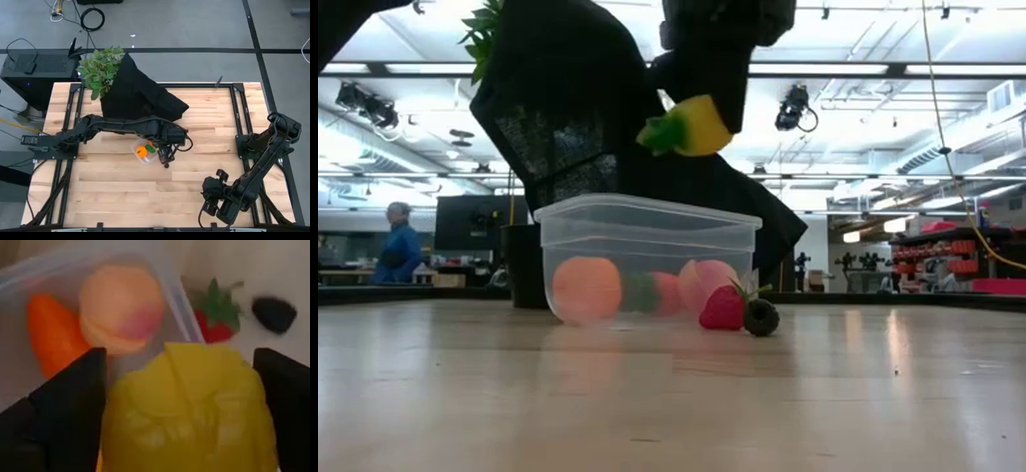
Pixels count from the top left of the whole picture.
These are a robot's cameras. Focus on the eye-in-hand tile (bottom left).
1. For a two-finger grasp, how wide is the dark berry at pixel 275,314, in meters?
0.028
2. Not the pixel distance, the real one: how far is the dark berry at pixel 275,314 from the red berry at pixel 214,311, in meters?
0.037
